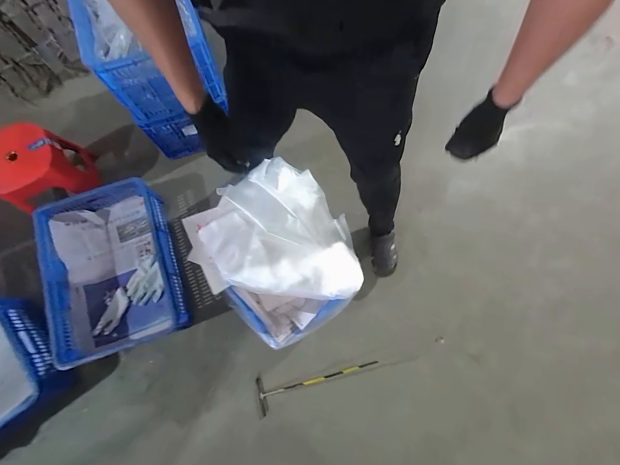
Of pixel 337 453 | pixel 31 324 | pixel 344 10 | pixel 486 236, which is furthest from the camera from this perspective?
pixel 486 236

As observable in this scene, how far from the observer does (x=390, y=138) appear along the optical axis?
0.619 meters

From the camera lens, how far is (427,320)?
4.985 ft

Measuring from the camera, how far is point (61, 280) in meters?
1.083

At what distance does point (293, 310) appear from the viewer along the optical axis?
0.860 m

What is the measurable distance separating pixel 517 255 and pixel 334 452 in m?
1.361

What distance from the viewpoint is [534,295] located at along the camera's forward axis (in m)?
1.419

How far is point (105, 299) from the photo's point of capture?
1168mm

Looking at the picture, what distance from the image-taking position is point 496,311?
1.441 m

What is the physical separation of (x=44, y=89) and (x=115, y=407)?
1.477 m

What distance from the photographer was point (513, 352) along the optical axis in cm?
129.8

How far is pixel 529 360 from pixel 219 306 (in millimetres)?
1333

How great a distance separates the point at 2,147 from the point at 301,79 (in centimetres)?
111.0

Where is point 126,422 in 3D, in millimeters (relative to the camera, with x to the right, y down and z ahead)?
(-691, 716, 1097)

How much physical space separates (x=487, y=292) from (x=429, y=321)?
33.3 cm

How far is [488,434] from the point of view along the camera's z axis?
1163 millimetres

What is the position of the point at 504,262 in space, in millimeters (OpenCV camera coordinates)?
(1020, 156, 1534)

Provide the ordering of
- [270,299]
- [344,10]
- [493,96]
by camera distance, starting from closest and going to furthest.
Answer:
[344,10]
[493,96]
[270,299]

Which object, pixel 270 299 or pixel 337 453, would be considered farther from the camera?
pixel 337 453

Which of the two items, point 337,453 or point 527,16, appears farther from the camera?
point 337,453

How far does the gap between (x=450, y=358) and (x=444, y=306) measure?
25.3 centimetres

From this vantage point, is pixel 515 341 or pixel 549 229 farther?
pixel 549 229

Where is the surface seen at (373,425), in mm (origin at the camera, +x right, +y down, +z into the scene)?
(311, 951, 1438)
